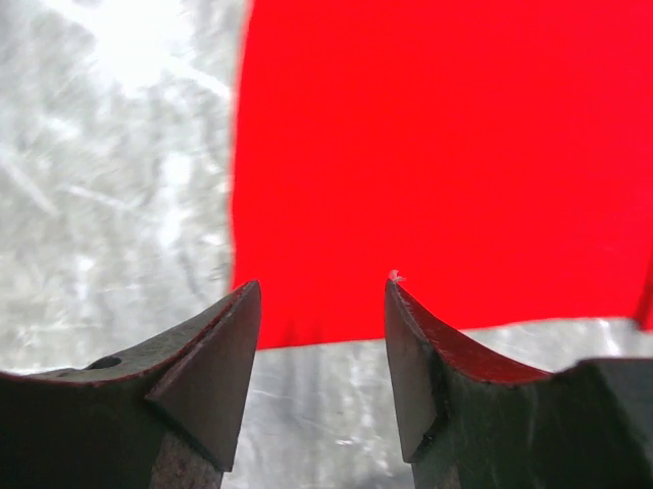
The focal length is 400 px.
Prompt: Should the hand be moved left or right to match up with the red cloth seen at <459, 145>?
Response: right

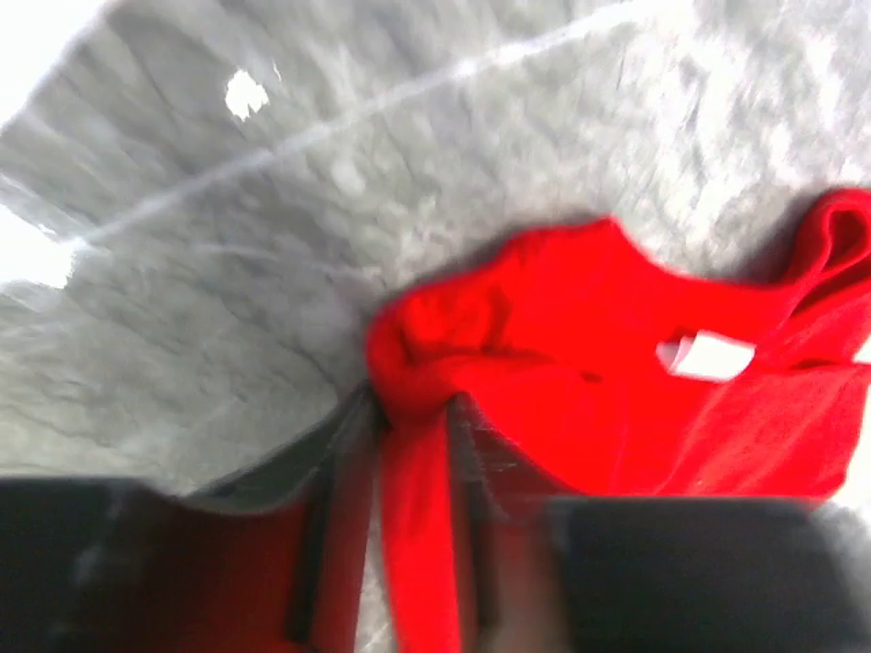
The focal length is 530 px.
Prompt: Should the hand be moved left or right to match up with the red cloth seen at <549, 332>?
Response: right

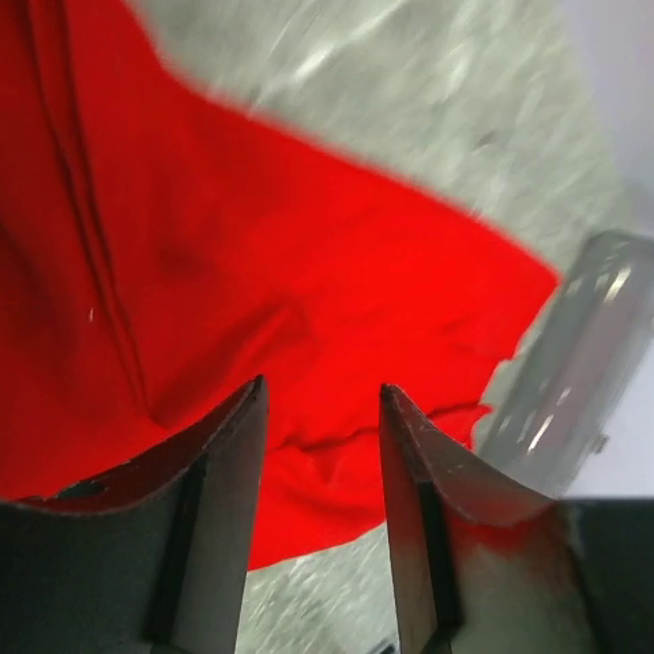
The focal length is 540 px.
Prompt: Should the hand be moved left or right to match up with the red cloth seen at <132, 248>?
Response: left

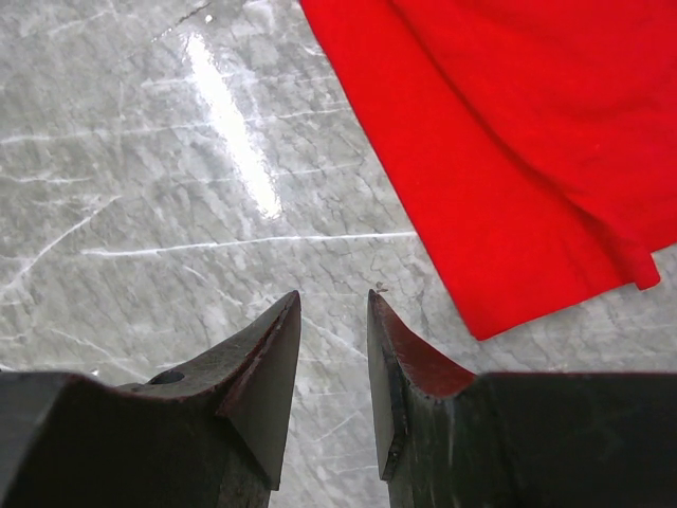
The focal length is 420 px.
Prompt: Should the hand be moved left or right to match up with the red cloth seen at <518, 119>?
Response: right

